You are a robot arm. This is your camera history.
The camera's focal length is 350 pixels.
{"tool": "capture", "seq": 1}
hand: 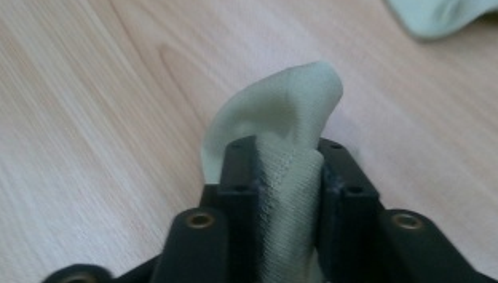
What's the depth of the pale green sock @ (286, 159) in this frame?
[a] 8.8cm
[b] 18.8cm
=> [a]
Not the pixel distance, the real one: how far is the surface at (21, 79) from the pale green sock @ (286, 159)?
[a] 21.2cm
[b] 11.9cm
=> [b]
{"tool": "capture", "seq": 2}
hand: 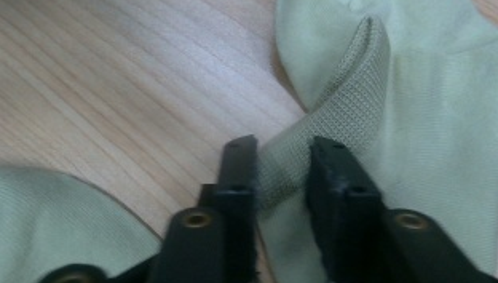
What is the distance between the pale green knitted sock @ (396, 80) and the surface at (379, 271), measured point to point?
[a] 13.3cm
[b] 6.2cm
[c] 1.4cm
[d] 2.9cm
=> [b]
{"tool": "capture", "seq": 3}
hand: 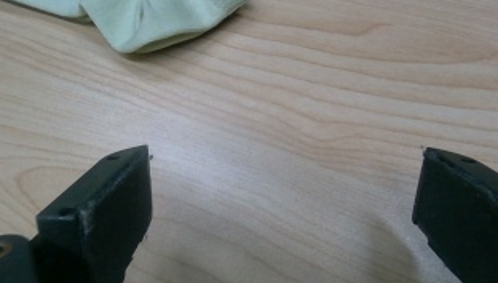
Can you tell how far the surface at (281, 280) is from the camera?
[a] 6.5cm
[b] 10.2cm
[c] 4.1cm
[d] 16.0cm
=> [b]
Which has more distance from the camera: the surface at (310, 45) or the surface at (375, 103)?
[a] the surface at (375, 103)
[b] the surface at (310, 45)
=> [b]
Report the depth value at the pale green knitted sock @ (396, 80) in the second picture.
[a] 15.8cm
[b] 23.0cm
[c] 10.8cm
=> [c]
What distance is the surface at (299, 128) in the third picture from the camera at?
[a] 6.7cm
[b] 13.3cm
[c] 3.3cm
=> [b]
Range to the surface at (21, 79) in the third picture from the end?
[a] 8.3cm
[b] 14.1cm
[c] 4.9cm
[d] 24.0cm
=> [b]
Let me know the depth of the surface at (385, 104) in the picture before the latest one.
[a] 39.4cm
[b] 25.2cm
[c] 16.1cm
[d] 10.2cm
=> [d]
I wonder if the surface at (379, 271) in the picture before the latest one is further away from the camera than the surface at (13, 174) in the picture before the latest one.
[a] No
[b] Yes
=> [a]
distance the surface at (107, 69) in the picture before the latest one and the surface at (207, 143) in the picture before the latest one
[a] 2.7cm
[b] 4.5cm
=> [b]
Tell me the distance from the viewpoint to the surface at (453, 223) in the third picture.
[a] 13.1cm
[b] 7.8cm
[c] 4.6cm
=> [b]
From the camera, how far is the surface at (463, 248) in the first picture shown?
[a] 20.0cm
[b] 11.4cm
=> [b]
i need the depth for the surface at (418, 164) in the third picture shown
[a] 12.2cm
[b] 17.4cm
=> [a]
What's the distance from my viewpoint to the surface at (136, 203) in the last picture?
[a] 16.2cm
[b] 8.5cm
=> [b]
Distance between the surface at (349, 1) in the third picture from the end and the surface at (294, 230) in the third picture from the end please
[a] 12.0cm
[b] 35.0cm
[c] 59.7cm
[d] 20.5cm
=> [a]
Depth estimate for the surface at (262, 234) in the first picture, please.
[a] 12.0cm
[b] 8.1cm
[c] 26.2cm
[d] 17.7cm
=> [b]
